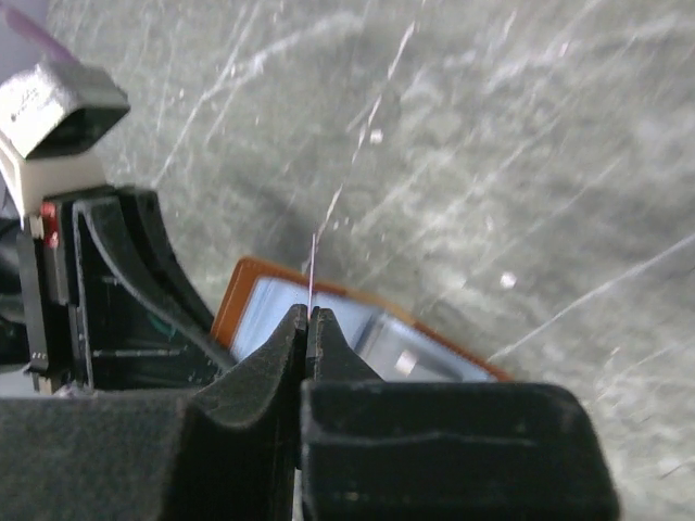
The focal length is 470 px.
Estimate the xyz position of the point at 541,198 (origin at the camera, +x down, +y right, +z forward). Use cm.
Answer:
(-3.0, 9.2, 22.6)

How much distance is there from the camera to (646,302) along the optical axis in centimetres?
20.3

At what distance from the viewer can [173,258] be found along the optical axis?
0.852ft

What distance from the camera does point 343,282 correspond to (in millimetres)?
299

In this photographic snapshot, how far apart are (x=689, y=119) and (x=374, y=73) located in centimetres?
15.9

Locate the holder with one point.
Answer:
(268, 309)

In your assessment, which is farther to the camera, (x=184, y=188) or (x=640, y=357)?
(x=184, y=188)

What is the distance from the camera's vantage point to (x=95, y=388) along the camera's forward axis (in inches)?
9.22

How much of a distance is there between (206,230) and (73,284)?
0.166 meters

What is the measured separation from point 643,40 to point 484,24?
7.3cm

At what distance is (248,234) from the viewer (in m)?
0.350

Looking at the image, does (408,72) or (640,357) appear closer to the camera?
(640,357)

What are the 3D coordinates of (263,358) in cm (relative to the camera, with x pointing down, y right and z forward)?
(2.0, -1.7, 9.7)

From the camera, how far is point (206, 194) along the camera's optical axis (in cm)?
37.9

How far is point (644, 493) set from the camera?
0.677ft

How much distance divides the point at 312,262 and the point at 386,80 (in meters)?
0.122

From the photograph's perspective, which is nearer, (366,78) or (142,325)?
(142,325)

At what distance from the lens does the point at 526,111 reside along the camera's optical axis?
8.98 inches
